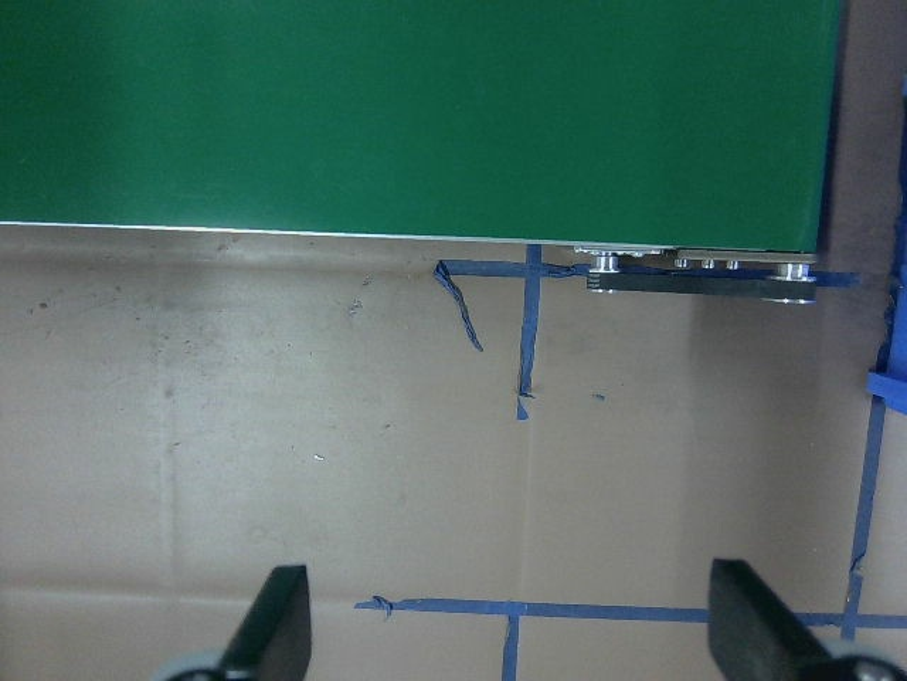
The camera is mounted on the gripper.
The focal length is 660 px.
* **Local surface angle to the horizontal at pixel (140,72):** 1 degree
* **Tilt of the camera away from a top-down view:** 8 degrees
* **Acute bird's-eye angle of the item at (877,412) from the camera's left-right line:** 88 degrees
